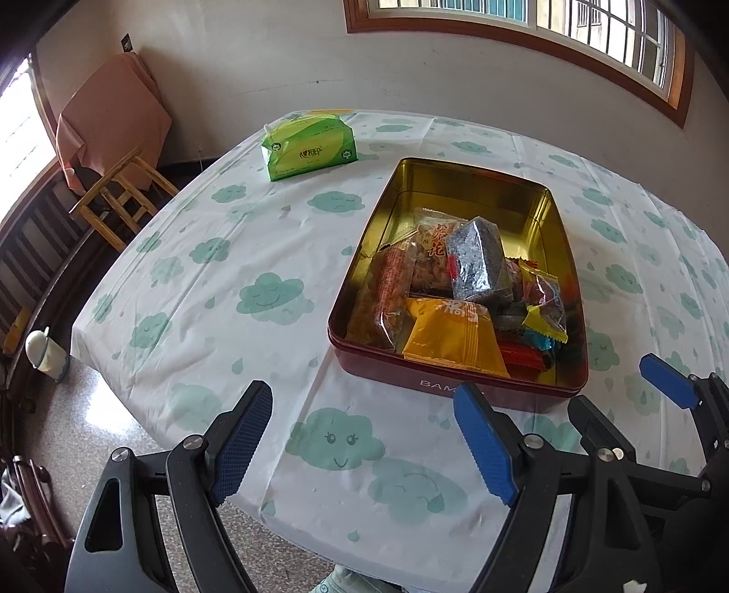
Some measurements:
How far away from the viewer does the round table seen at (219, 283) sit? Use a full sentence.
The round table seen at (219, 283) is at a depth of 269 mm.
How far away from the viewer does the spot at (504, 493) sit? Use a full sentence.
The spot at (504, 493) is at a depth of 59 mm.
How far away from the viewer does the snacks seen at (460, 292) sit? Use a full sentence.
The snacks seen at (460, 292) is at a depth of 184 mm.
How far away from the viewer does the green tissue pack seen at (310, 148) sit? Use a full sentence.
The green tissue pack seen at (310, 148) is at a depth of 344 mm.
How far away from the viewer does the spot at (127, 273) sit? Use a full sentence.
The spot at (127, 273) is at a depth of 305 mm.
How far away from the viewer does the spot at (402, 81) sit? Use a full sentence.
The spot at (402, 81) is at a depth of 905 mm.
